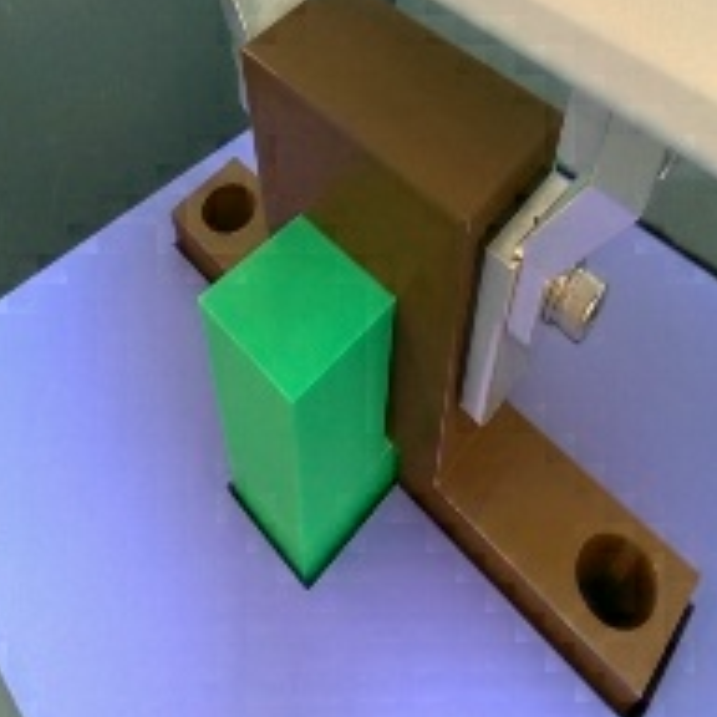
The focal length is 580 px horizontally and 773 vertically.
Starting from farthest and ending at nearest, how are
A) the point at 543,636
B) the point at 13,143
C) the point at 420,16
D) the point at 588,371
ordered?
the point at 420,16 → the point at 13,143 → the point at 588,371 → the point at 543,636

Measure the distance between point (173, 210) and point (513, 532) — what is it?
0.138 meters

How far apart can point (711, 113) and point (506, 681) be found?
0.353ft

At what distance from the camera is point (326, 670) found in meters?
0.138

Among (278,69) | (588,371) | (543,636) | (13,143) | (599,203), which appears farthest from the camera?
(13,143)

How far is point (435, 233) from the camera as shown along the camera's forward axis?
0.105 metres

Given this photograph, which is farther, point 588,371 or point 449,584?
point 588,371

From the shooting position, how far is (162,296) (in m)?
0.199

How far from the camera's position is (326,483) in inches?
5.26

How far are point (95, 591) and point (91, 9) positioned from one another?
0.682 feet

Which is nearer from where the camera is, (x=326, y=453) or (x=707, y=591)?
(x=326, y=453)

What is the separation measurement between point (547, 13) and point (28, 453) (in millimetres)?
159

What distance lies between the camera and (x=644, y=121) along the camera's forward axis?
0.233 feet

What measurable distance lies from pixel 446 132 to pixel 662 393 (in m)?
0.117

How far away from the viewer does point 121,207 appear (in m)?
0.297

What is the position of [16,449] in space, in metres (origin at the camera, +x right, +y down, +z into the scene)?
(-0.098, 0.020, 0.165)

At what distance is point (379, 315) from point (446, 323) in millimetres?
15

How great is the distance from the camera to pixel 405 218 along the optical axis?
11.0 cm

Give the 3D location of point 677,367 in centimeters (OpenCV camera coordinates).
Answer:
(10.5, 0.2, 19.1)

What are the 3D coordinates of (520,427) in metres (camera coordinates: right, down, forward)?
(0.045, 0.015, 0.162)

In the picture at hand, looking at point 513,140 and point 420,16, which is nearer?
point 513,140

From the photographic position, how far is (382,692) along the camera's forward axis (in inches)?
5.35

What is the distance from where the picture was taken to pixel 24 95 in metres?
0.254
